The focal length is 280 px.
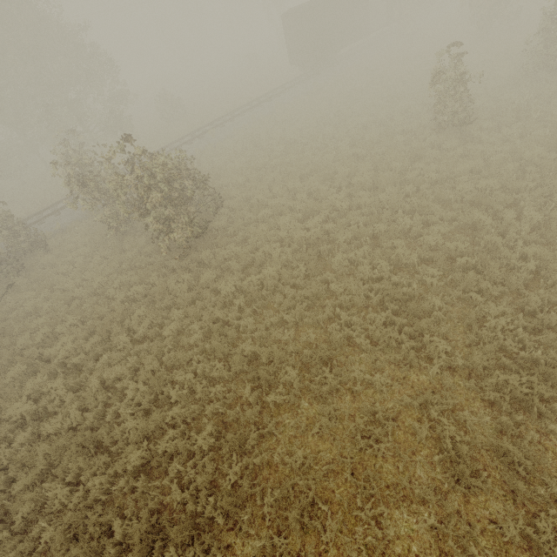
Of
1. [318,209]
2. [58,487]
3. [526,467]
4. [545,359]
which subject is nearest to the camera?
[526,467]

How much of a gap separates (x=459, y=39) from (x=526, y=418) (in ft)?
102

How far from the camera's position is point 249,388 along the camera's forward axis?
7.08 metres

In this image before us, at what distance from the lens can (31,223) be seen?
699 inches

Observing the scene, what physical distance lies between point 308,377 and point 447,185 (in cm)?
934

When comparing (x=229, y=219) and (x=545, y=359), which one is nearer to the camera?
(x=545, y=359)

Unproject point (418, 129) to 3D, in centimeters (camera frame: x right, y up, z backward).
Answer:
(729, 779, -1454)

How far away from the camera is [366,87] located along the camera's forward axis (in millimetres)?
21719

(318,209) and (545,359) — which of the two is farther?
(318,209)

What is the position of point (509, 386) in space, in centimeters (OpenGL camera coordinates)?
(453, -212, -546)

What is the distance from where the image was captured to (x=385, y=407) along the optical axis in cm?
630

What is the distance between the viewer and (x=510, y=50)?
1791cm

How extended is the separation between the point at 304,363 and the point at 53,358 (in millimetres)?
8860

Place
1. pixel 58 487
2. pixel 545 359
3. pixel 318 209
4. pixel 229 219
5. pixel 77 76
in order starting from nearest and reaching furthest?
1. pixel 545 359
2. pixel 58 487
3. pixel 318 209
4. pixel 229 219
5. pixel 77 76

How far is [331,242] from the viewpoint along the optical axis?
1061 centimetres

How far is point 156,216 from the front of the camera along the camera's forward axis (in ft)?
34.4

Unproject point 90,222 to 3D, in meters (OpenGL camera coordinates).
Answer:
(-11.37, 3.39, -16.81)

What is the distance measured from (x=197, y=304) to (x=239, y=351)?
2813mm

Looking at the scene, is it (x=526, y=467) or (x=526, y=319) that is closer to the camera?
(x=526, y=467)

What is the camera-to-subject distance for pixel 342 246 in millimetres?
10125

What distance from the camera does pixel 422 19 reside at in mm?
31797
